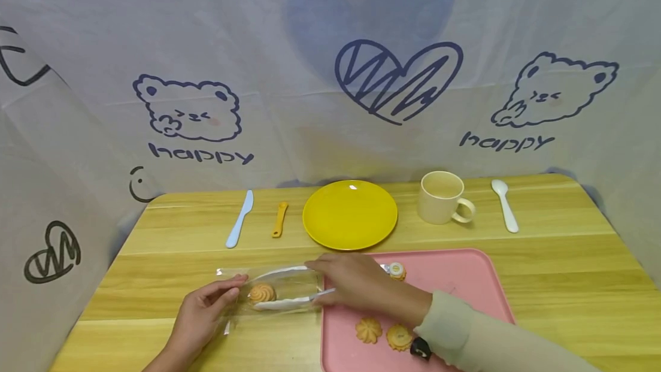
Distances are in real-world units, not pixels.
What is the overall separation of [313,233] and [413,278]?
8.39 inches

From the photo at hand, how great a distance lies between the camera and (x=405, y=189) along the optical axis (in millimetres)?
685

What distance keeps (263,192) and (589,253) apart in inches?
27.40

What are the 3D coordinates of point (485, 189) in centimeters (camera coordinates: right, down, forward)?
(35.2, 0.9, 66.2)

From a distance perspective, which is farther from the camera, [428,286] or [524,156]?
[524,156]

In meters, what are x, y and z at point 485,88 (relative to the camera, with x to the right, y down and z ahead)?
(0.246, -0.171, 0.460)

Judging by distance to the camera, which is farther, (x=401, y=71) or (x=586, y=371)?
(x=401, y=71)

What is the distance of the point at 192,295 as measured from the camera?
0.493m

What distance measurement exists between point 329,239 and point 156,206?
439 mm

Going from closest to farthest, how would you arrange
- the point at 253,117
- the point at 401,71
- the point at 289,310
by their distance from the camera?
the point at 401,71, the point at 289,310, the point at 253,117

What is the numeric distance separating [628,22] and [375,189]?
1.541ft

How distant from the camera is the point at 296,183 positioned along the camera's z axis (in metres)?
0.728

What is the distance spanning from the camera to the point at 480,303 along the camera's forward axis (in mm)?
488

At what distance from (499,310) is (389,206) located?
0.276 m

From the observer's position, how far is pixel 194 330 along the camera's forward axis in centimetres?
45.8

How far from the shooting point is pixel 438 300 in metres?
0.392

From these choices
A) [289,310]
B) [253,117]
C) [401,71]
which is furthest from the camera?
[253,117]

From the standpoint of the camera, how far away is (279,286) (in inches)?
21.79

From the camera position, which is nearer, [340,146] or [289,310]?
[289,310]

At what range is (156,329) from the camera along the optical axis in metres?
0.522

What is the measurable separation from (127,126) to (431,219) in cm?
62.8

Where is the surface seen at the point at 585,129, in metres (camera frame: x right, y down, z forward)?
(0.480, -0.117, 0.533)

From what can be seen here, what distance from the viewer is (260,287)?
53.8 centimetres
